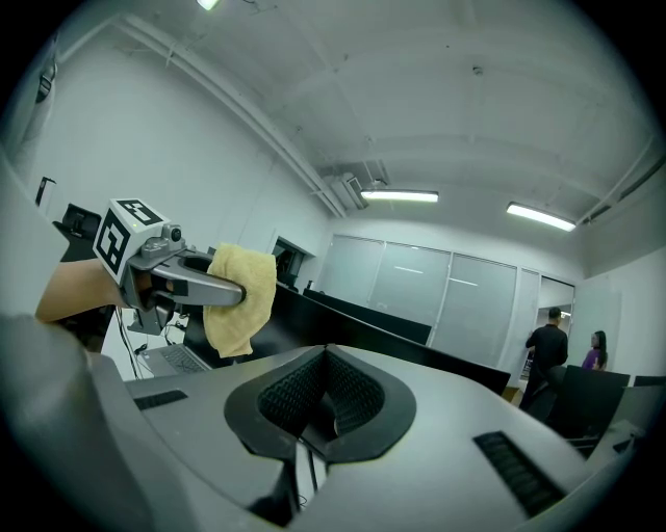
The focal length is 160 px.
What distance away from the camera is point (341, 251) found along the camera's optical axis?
330.6cm

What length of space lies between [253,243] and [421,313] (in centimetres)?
286.8

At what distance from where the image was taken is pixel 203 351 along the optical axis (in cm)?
53.9

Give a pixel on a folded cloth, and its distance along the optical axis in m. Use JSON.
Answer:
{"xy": [256, 286], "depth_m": 0.182}

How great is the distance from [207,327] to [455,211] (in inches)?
135.44

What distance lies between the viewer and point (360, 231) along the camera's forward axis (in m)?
3.212

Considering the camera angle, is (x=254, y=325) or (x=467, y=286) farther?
(x=467, y=286)

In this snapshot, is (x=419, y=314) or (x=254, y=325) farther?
(x=419, y=314)

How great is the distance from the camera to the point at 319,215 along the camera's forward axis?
3.363 m

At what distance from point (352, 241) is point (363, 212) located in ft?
2.340

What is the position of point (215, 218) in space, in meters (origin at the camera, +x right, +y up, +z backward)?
(-1.465, 0.612, -1.694)

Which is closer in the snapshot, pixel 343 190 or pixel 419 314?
pixel 419 314

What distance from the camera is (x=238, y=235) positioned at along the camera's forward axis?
2.012 meters

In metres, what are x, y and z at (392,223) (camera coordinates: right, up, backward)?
(1.213, 0.843, -2.914)

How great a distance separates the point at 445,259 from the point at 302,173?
2770mm

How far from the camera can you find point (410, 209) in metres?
2.794

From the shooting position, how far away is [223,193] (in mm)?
1691

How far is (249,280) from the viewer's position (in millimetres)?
178
